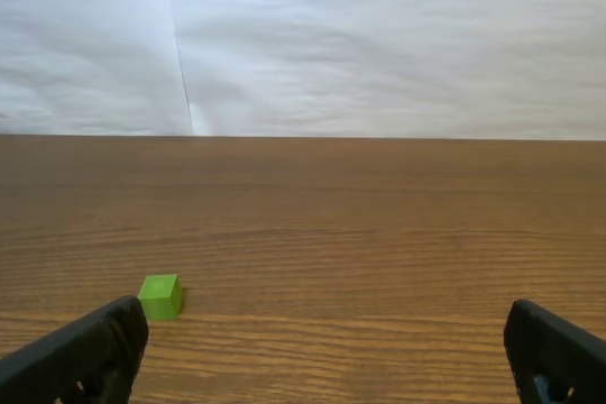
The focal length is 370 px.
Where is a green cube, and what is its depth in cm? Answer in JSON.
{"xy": [159, 296], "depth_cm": 29.3}
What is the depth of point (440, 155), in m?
0.58
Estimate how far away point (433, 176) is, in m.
0.52
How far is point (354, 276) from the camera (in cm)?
35.2
